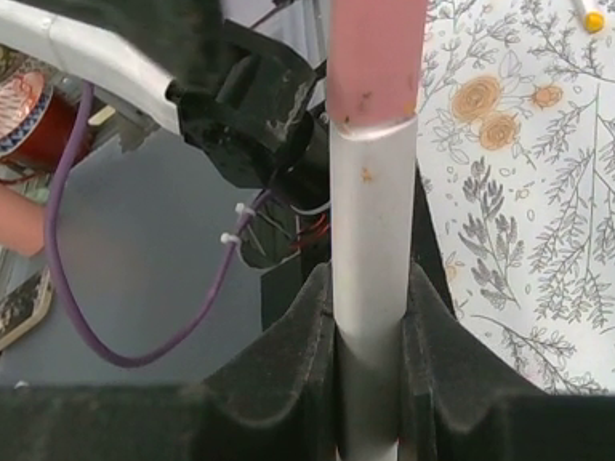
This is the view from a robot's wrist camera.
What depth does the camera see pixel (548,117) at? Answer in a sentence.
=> The depth is 385 millimeters.
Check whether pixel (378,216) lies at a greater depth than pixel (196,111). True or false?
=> false
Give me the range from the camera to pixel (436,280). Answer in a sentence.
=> Its depth is about 385 millimeters.
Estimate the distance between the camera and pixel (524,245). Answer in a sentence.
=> The depth is 354 millimeters.
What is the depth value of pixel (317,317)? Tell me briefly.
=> Somewhere near 108 millimeters.
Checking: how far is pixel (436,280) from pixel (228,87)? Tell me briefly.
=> Just about 173 millimeters.
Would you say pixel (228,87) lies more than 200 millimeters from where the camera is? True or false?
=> true
